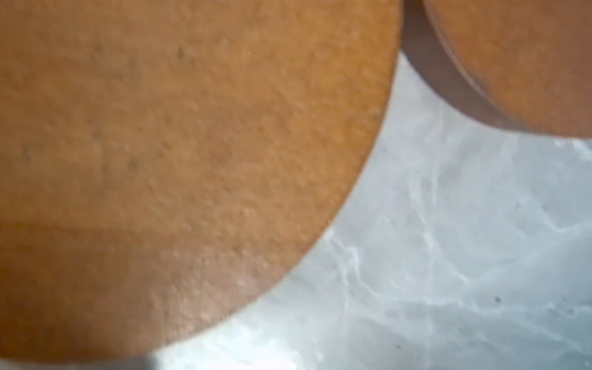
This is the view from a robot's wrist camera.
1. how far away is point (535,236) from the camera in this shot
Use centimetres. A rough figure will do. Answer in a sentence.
It's 15cm away.
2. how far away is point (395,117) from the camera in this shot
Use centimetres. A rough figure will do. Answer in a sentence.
It's 12cm away.
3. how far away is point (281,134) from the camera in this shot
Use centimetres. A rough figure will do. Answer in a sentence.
It's 9cm away.
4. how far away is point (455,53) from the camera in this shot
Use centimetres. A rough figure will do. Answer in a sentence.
It's 11cm away.
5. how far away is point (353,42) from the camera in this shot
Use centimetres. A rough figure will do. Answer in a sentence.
It's 9cm away.
